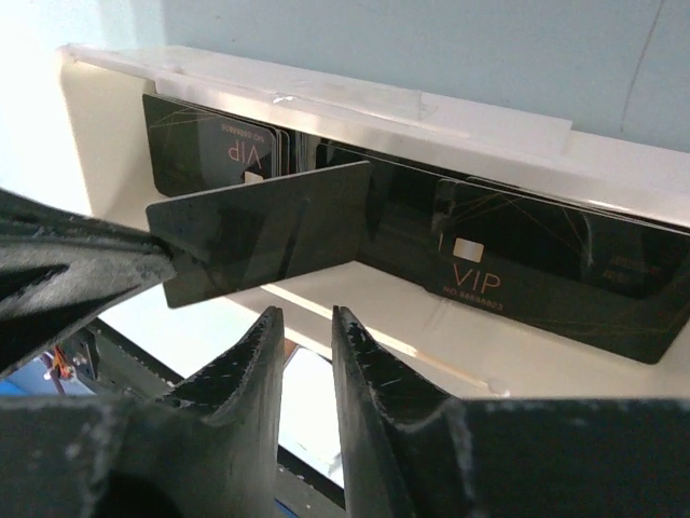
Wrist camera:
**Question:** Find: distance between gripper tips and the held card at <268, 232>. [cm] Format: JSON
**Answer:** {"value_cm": 4.8}

